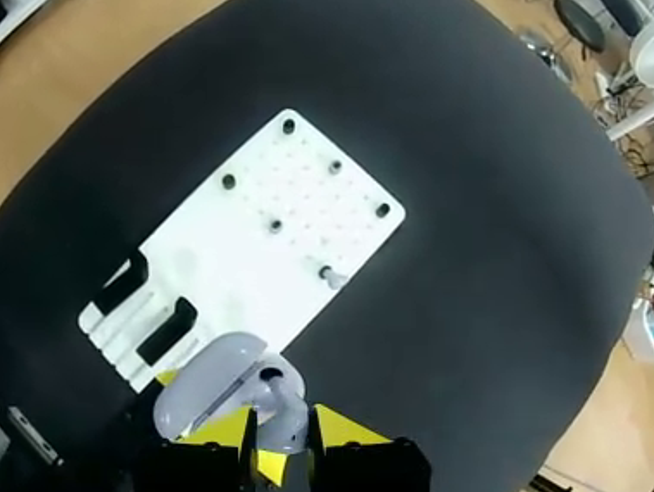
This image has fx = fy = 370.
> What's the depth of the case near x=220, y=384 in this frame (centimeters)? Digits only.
10.6
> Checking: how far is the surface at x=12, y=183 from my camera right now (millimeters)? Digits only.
971
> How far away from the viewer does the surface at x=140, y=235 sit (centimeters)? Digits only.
31.3
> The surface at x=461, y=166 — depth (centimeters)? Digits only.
37.2
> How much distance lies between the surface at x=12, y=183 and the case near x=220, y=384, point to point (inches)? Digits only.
56.9
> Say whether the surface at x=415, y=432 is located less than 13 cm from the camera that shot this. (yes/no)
No
